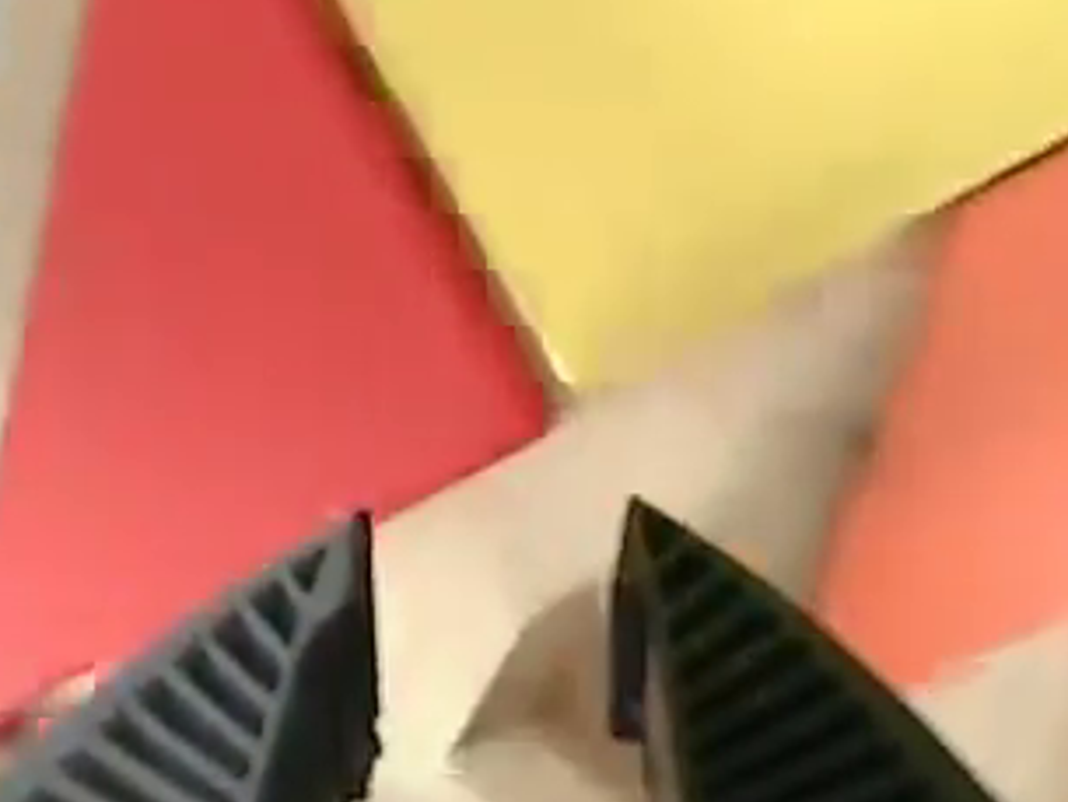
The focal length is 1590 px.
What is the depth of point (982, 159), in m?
0.12
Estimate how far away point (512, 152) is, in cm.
13.1
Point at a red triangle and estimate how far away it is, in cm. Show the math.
Location: (267, 348)
Edge pixels: (44, 235), (501, 323)
Apparent span = √((501 - 44)² + (323 - 235)²) = 465 px
Actual span ≈ 4.1 cm
Depth = focal length · actual span / apparent span = 1590 · 4.1 / 465 = 14.0 cm
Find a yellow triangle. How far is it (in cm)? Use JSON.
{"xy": [695, 47], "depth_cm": 12.7}
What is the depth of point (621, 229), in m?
0.13
